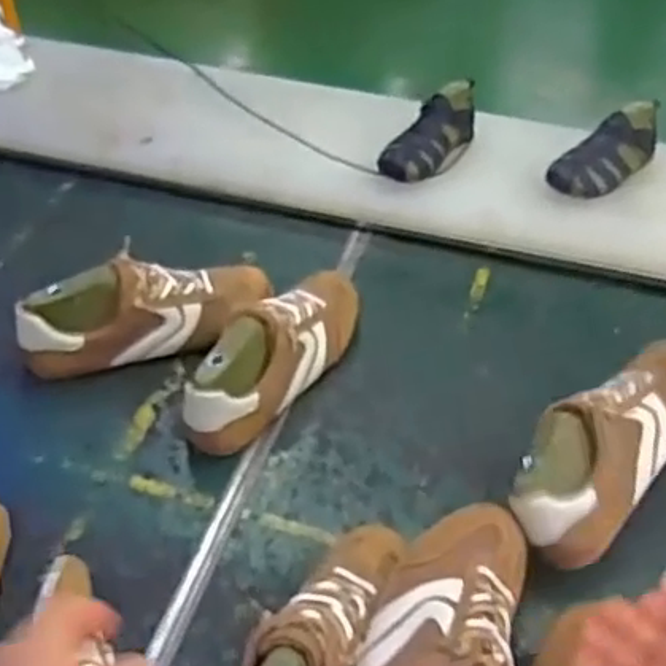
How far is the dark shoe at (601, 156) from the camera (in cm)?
107.7
